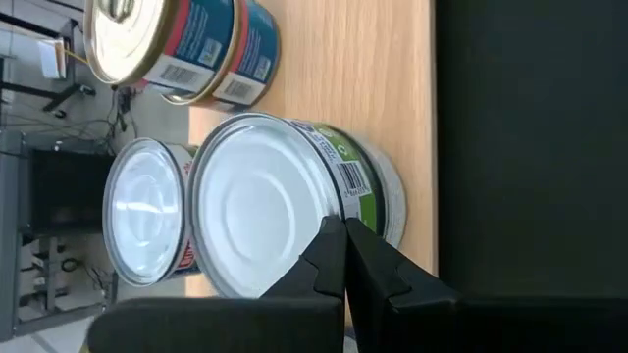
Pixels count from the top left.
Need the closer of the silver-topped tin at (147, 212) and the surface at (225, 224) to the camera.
surface at (225, 224)
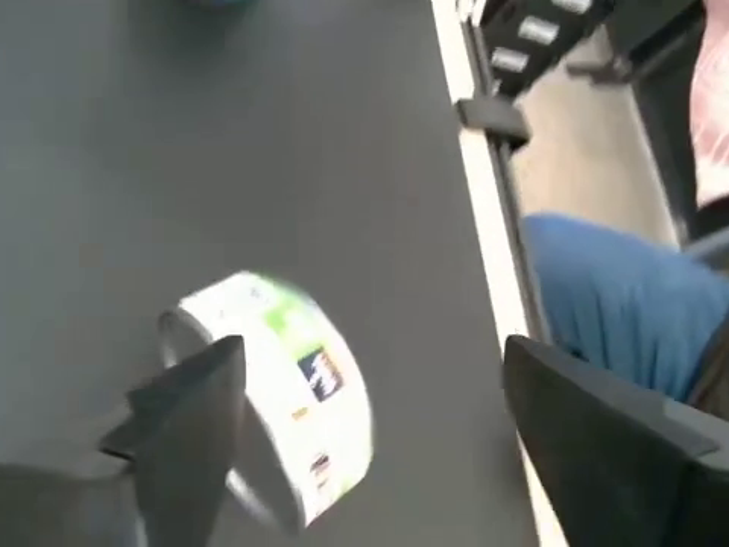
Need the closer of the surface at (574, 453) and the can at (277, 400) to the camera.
surface at (574, 453)
